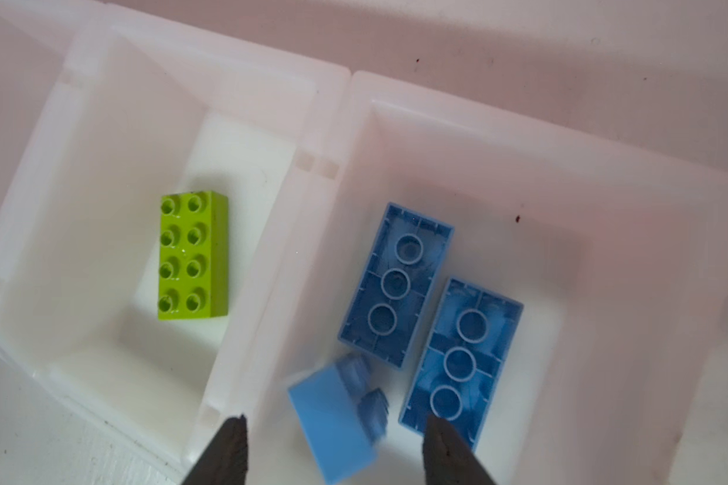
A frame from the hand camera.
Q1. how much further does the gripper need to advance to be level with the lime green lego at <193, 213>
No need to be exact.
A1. ~13 centimetres

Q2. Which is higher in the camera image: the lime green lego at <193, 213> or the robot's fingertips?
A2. the lime green lego at <193, 213>

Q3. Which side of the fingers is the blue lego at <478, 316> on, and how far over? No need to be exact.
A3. 6 centimetres right

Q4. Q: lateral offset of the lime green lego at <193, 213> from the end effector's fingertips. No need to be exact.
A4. 7 centimetres left

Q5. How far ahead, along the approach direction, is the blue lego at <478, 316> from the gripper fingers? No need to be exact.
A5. ~7 centimetres

